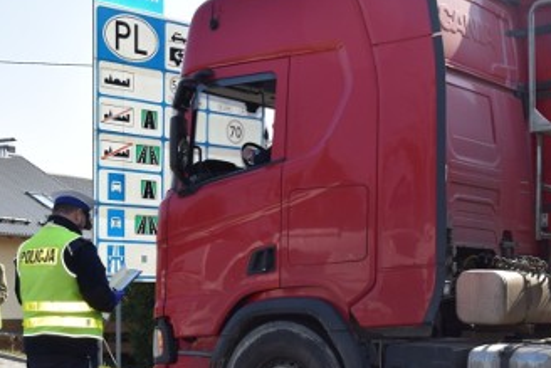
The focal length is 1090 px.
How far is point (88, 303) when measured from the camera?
19.4ft

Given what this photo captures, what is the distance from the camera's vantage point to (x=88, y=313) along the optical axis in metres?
5.94

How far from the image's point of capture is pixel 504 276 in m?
6.75

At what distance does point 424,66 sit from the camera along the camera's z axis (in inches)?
269

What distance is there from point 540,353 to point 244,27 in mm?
3126

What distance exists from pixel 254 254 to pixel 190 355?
93 centimetres

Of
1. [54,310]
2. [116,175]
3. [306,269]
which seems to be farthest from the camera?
[116,175]

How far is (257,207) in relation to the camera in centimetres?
740

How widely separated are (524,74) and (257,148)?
6.81 ft

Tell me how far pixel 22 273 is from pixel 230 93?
2545 mm

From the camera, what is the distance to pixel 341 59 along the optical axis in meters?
7.21

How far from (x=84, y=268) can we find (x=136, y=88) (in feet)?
31.5

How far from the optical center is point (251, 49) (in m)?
7.69

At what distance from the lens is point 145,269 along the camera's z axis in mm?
15434

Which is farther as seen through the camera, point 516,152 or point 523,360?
point 516,152

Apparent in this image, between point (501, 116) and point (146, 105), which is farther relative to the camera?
point (146, 105)

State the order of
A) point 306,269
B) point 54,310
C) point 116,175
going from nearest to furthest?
point 54,310 → point 306,269 → point 116,175

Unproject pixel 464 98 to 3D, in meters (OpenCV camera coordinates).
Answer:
(1.27, -0.57, 7.33)

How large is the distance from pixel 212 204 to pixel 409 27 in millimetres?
1846

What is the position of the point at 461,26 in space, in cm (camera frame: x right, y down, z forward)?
(126, -107, 747)

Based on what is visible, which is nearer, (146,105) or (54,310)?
(54,310)

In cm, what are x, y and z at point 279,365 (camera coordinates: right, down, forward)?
(3, 121, 718)

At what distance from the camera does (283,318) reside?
7.32 meters
